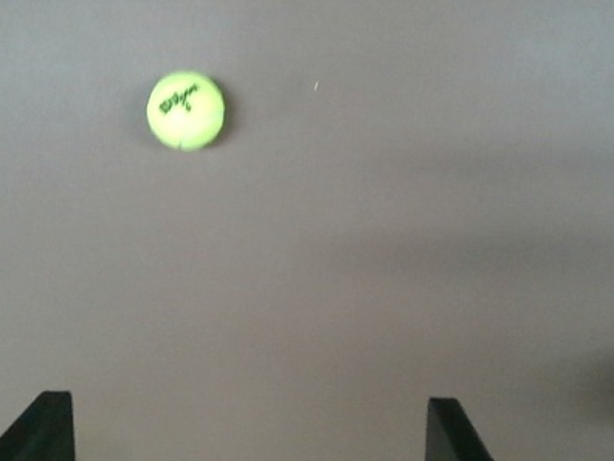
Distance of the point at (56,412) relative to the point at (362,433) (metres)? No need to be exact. They're about 0.55 metres apart.
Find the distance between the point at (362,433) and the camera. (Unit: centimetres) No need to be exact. Looks like 65 centimetres.
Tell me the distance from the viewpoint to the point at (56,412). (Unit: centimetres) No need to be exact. The depth is 14 centimetres.
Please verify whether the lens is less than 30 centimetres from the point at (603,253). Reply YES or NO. NO.
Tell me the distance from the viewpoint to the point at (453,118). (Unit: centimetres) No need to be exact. That's 58 centimetres.
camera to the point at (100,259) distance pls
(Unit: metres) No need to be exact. It's 0.60 metres away.
